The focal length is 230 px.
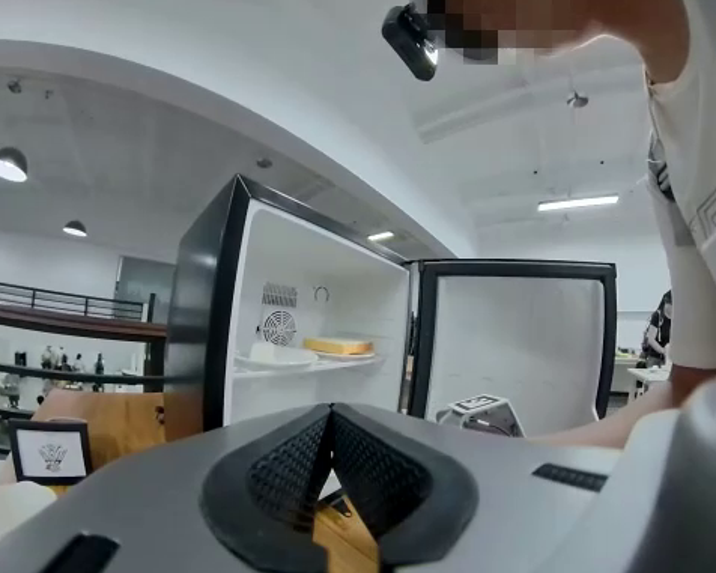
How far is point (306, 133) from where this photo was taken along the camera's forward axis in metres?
1.286

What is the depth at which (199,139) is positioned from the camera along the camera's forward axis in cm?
198.5

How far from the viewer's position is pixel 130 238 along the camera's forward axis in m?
3.158

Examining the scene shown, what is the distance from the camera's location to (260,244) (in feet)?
1.087

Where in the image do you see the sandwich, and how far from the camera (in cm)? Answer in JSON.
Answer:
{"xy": [339, 348], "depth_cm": 40.6}

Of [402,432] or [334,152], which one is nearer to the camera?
[402,432]

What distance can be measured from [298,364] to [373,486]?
0.255 meters

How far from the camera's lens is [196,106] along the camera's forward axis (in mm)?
861

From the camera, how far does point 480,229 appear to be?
451.9cm

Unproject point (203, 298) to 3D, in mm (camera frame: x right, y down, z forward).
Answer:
(-155, 12, 198)

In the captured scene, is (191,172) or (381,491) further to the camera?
(191,172)

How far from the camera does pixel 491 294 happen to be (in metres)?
0.422

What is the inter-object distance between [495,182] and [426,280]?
409.1cm

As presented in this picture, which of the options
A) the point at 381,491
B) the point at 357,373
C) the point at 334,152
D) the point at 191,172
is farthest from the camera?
the point at 191,172

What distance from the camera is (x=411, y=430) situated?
7.8 centimetres

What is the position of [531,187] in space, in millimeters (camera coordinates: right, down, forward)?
(3071, -1732, 3380)

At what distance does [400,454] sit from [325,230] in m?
0.281

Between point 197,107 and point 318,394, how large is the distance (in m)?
1.522
